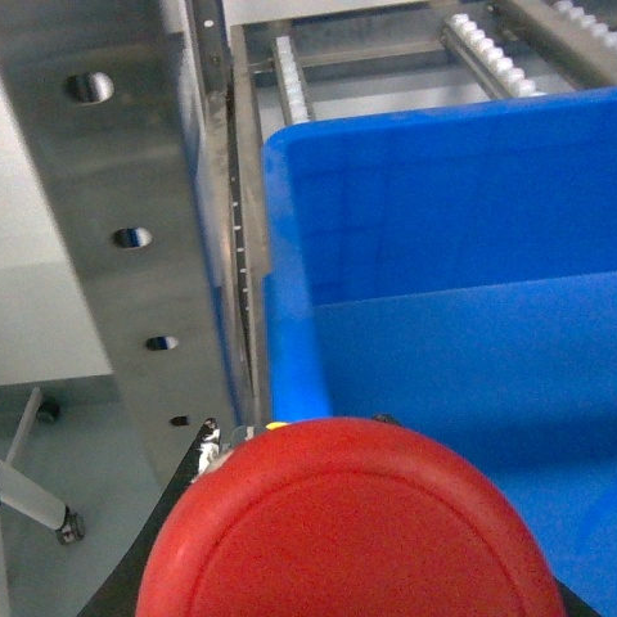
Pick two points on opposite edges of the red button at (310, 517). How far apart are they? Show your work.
Physical span ≈ 4.8 cm
Endpoints: (167, 517), (519, 517)
Span in the image = 519 − 167 = 352 px
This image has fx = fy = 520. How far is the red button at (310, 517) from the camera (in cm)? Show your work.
Depth = focal length × physical span ÷ span in the image = 520 × 4.8 ÷ 352 = 7.1 cm
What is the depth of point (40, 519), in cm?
101.0
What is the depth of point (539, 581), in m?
0.07
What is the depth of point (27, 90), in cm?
14.1
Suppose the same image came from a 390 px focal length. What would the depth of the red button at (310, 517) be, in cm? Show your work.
Depth = focal length × physical span ÷ span in the image = 390 × 4.8 ÷ 352 = 5.3 cm
